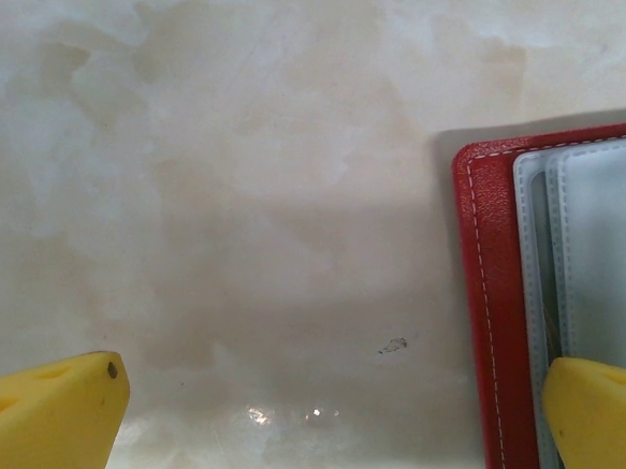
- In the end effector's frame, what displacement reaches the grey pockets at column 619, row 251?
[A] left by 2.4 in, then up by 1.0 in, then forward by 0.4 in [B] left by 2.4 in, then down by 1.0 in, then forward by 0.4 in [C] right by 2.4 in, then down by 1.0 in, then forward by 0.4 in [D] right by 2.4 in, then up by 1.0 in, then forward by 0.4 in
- [D]
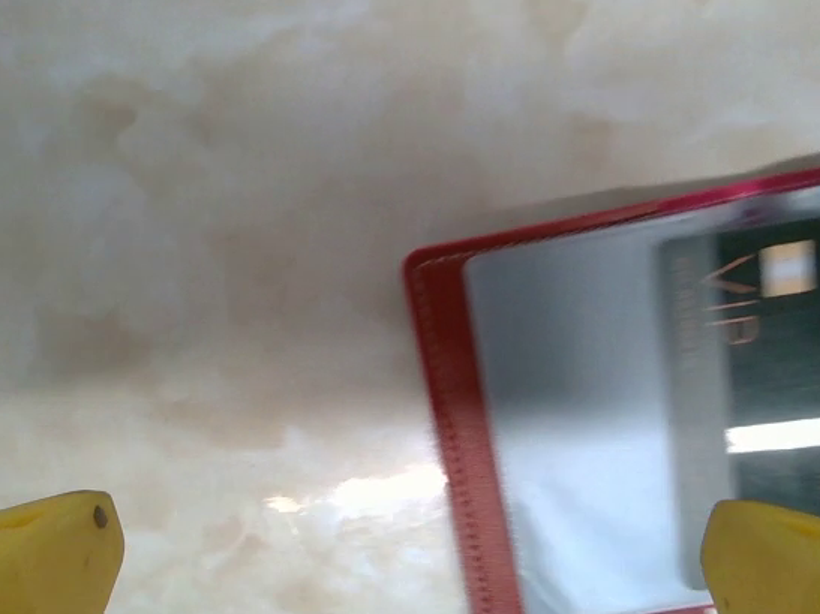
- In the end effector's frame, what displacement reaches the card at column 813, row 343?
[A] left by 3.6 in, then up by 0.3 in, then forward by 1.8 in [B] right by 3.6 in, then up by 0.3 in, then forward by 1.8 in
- [B]
